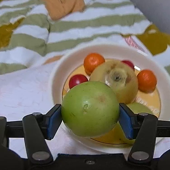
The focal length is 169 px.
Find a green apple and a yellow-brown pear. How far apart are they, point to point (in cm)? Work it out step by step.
Green apple: at (90, 111), depth ~ 12.0 cm
Yellow-brown pear: at (116, 82), depth ~ 21.8 cm
Offset across the image ~ 3.7 cm
Depth offset = 21.8 - 12.0 = 9.8 cm
Straight-line distance = sqrt(offset across the image**2 + depth offset**2) = sqrt(3.7**2 + 9.8**2) = 10.5 cm
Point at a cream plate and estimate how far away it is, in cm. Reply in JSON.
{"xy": [165, 78], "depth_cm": 27.0}
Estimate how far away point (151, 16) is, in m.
0.977
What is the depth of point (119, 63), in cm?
23.3
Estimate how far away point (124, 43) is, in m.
0.378
